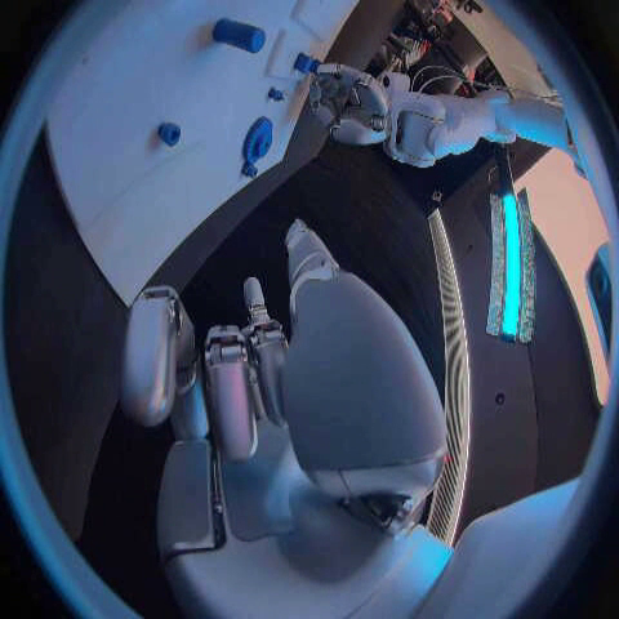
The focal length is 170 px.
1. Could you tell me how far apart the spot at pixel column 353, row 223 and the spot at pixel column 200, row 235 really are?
approximately 1.13 metres
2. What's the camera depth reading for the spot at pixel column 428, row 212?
approximately 2.35 metres
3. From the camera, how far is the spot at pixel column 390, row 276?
approximately 1.19 metres
